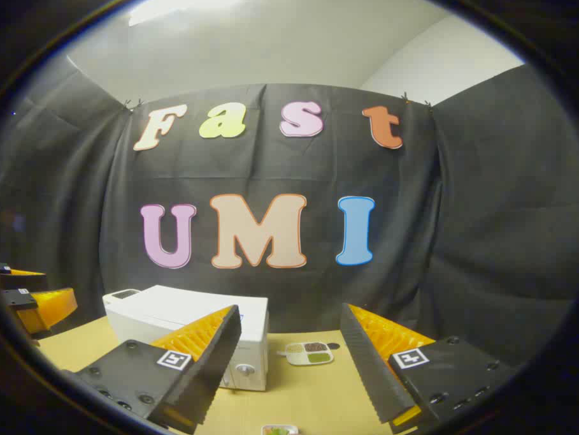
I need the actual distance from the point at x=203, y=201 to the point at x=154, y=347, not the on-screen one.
about 29.3 in
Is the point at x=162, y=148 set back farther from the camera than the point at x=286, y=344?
yep
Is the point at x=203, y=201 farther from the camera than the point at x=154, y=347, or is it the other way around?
the point at x=203, y=201
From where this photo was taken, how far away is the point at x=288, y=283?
about 29.3 in
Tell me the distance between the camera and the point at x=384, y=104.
about 31.4 in
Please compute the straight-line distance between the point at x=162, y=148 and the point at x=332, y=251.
about 35.4 in
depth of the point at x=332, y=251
about 29.9 in
